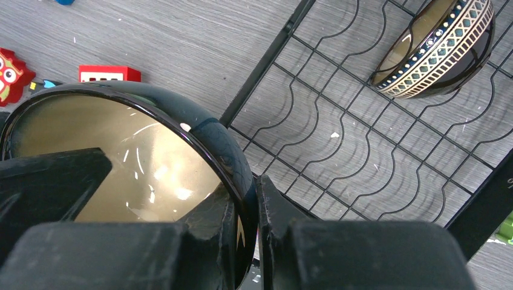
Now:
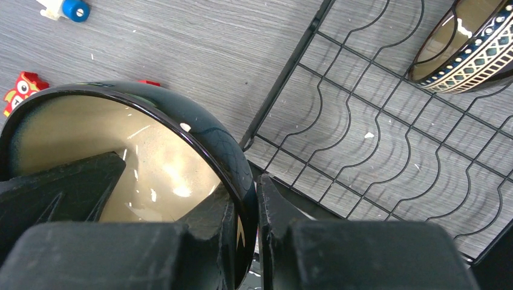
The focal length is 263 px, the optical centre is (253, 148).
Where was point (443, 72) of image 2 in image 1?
[396, 77]
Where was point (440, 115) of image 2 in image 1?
[397, 120]
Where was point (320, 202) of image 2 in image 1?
[288, 196]
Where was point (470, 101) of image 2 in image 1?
[421, 109]
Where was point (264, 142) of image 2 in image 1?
[238, 135]
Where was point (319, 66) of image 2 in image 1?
[293, 67]
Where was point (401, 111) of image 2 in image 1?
[364, 115]
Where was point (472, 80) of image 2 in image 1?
[419, 85]
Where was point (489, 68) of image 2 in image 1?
[431, 75]
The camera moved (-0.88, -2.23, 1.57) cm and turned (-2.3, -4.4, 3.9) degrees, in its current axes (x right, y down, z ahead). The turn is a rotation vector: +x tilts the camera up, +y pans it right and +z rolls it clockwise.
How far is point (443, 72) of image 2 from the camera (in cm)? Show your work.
Same point in image 1: (396, 77)
Lens distortion: small
Without the rotation = (396, 77) rotated by (2.3, 4.4, -3.9) degrees = (419, 51)
Shift in x = 419 - 443 = -24 px
Pixels from centre = 419 - 253 = 166 px
Depth = (focal length * move right - pixels from centre * move ahead) / shift = (263 * (-0.88) - 166 * 1.57) / (-24) = (-231.44 - 260.62) / (-24) = -492.06 / (-24) = 20.5 cm
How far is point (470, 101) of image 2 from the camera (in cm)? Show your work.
Same point in image 1: (421, 109)
Lens distortion: small
Without the rotation = (421, 109) rotated by (2.3, 4.4, -3.9) degrees = (449, 83)
Shift in x = 449 - 470 = -21 px
Pixels from centre = 449 - 253 = 196 px
Depth = (focal length * move right - pixels from centre * move ahead) / shift = (263 * (-0.88) - 196 * 1.57) / (-21) = (-231.44 - 307.72) / (-21) = -539.16 / (-21) = 25.7 cm
